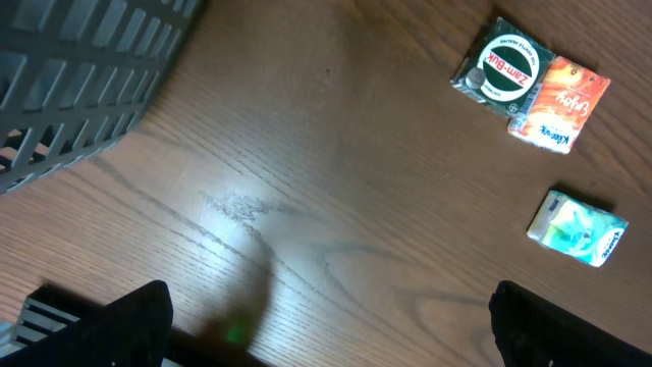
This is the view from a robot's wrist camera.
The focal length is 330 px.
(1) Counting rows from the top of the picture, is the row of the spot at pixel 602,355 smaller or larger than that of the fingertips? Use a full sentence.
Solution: The row number is larger for the spot at pixel 602,355.
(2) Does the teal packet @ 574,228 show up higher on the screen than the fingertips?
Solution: Yes.
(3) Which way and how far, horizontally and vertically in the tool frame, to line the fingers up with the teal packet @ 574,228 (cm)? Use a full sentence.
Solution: In the tool frame, pointing the fingers straight at the teal packet @ 574,228 calls for a shift of 23.8 cm to the right and 10.6 cm down.
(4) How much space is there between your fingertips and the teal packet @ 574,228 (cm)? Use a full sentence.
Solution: The separation between the fingertips and the teal packet @ 574,228 measures 32.7 cm.
